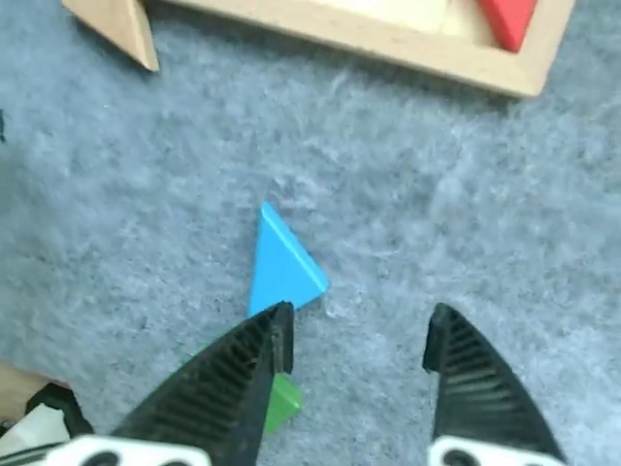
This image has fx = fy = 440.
Measured from the camera, the closer of point (506, 421) and point (408, 277) is point (506, 421).
The estimated depth of point (188, 117) from the camera is 139 mm.
Relative to the camera, the light-blue triangle at pixel (282, 266) sits at a depth of 138 mm.
The light-blue triangle at pixel (282, 266) and point (506, 421) are 77 mm apart.
Comparing how far point (381, 237) and point (228, 347) are from the camera, the nearer is point (228, 347).
Measured from the camera, point (555, 323) is 139 mm away.
